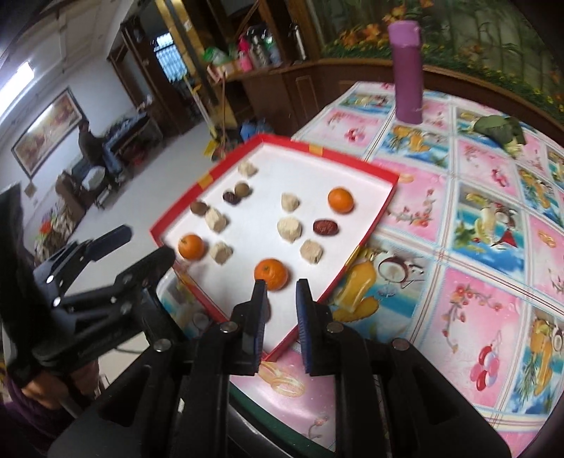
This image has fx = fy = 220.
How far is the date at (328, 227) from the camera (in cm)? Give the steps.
Actual span ~ 2.8 cm
Endpoints: (313, 227), (338, 227)
Span in pixels = 338 - 313 = 25 px
Distance = focal length * actual span / span in pixels = 220 * 2.8 / 25 = 24.6 cm
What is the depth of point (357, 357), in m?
0.060
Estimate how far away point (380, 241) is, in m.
0.225
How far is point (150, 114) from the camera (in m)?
3.020
